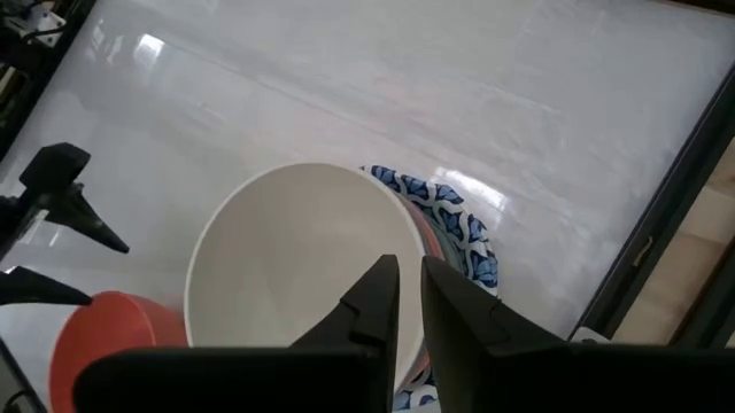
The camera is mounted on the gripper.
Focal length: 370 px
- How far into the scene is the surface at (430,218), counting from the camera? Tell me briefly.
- The estimated depth of the surface at (430,218) from the camera is 0.292 m.
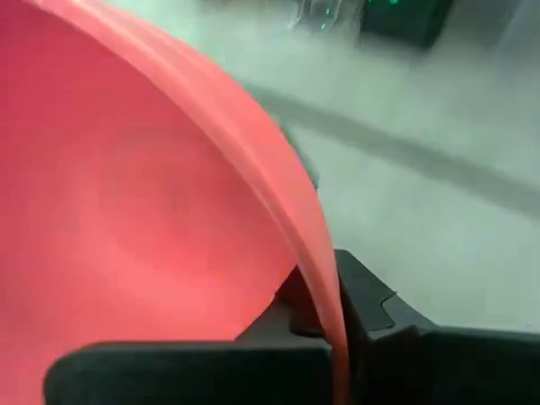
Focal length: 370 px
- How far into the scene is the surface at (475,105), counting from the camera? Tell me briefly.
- The estimated depth of the surface at (475,105) from the camera is 0.409 m.
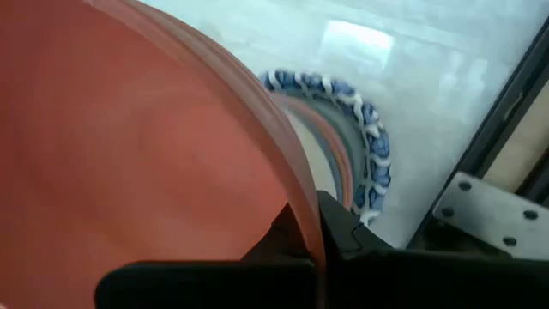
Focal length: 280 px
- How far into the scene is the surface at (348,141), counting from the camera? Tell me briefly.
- The estimated depth of the surface at (348,141) from the camera is 0.264 m.
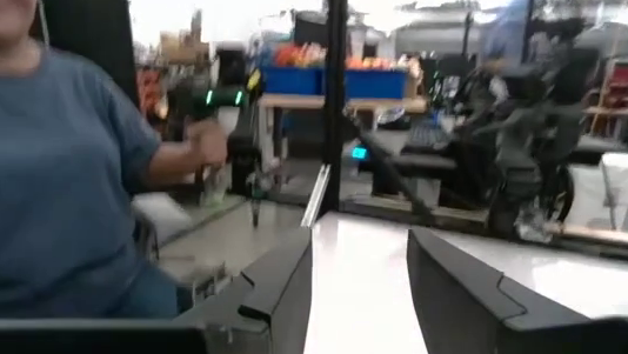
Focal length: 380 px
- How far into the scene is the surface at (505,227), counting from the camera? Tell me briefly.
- The estimated depth of the surface at (505,227) from the camera is 0.675 m.
